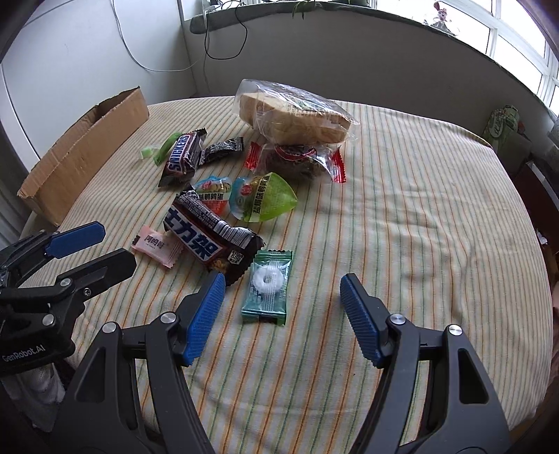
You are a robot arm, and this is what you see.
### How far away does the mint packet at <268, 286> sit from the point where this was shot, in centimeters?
12.3 cm

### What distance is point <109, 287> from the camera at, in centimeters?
8.8 cm

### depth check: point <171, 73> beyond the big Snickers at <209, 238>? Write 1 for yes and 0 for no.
1

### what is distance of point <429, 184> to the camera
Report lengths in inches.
6.9 in

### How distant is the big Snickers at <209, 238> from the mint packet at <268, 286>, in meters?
0.046 m

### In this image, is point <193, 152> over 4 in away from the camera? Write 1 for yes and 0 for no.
1

